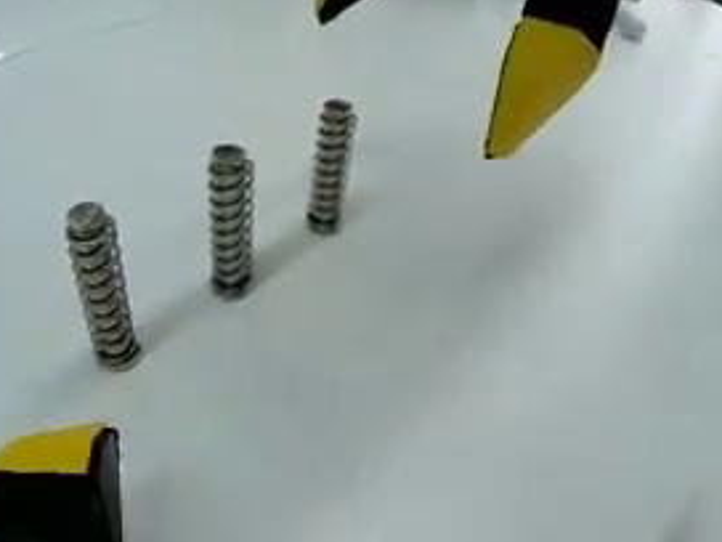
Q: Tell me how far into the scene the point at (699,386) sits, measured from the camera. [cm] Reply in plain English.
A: Along the camera's viewing axis, the point at (699,386) is 19.4 cm out.
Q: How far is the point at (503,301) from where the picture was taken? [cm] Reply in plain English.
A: The range from the camera to the point at (503,301) is 22.6 cm.
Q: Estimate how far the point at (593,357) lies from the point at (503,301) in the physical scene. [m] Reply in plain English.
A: The distance from the point at (503,301) to the point at (593,357) is 0.044 m.
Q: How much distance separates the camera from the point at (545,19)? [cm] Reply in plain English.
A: The z-distance from the camera to the point at (545,19) is 15.0 cm.
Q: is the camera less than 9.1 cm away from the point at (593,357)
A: no
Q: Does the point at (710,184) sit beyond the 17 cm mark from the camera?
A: yes
